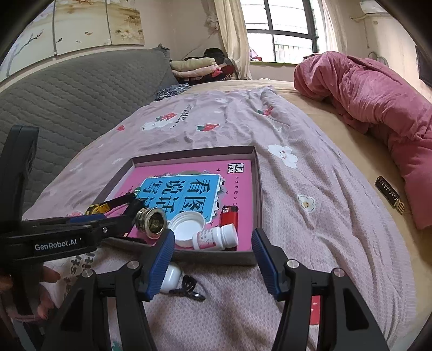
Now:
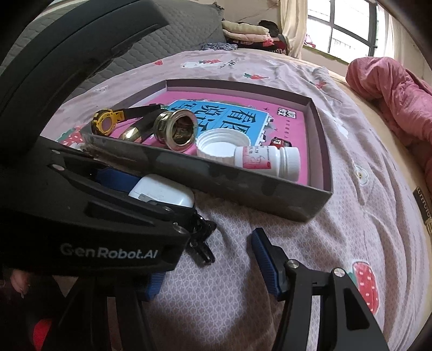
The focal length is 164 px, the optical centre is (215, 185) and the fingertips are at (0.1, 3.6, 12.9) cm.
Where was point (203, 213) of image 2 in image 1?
[188, 275]
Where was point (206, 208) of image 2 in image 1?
[188, 271]
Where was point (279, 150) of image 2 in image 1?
[219, 231]
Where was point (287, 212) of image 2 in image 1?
[239, 263]
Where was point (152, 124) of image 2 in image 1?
[133, 217]
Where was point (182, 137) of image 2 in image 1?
[157, 227]
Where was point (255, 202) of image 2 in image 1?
[216, 262]
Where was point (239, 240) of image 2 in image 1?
[212, 288]
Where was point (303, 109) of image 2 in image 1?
[250, 157]
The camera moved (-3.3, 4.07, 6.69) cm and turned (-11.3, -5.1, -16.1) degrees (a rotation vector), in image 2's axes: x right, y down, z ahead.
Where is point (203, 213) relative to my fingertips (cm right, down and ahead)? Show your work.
Match in image 1: (188, 275)
Lens distortion: too large to triangulate
Depth ≈ 12.6 cm
Right of the camera = (x − centre x) × depth / focal length = (203 − 215) × 12.6 / 164 = -0.9 cm
Down from the camera = (y − centre y) × depth / focal length = (213 − 185) × 12.6 / 164 = 2.2 cm
Offset = (right, down, depth) − fingertips = (-0.9, 2.2, 12.6) − (0.1, 3.6, 12.9) = (-1.0, -1.4, -0.3) cm
If I closed now, would that point be between the fingertips? maybe
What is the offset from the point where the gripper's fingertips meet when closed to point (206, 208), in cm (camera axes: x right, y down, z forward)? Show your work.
Match in image 1: (188, 271)
Lens distortion: too large to triangulate
Depth ≈ 12.9 cm
Right of the camera = (x − centre x) × depth / focal length = (206 − 215) × 12.9 / 164 = -0.7 cm
Down from the camera = (y − centre y) × depth / focal length = (208 − 185) × 12.9 / 164 = 1.8 cm
Offset = (right, down, depth) − fingertips = (-0.7, 1.8, 12.9) − (0.1, 3.6, 12.9) = (-0.8, -1.8, 0.0) cm
If I closed now, would that point be between the fingertips? no
